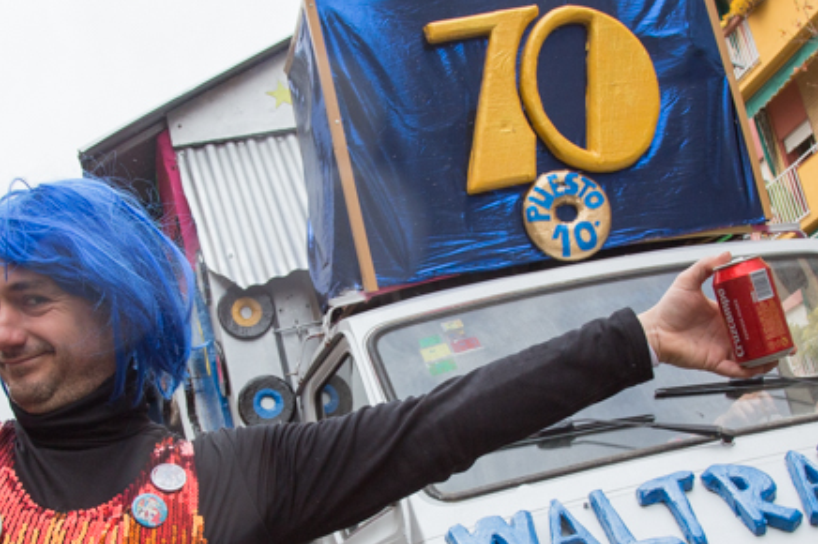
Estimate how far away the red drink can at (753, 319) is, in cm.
208.6
